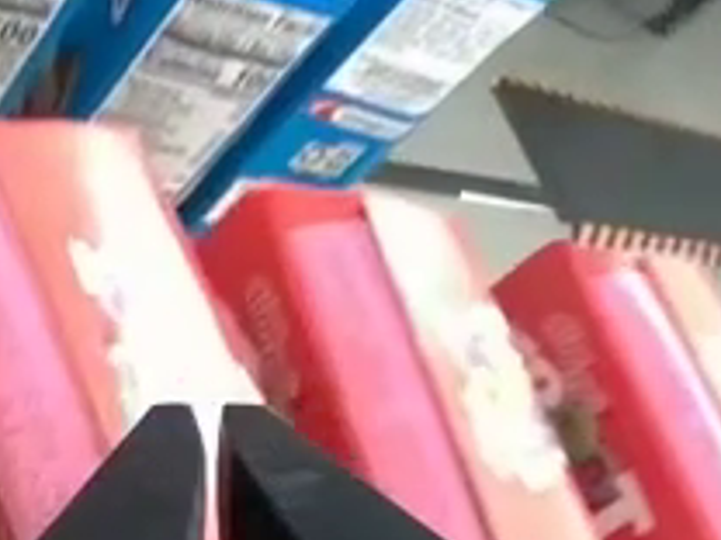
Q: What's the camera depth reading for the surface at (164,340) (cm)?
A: 13.0 cm
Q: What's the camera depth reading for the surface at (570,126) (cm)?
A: 289.4 cm
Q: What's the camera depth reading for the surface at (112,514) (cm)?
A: 7.8 cm
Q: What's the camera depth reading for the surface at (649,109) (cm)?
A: 324.6 cm
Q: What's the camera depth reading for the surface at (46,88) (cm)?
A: 25.3 cm
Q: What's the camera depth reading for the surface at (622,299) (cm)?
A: 20.6 cm
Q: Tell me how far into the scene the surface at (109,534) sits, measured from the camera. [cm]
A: 7.5 cm
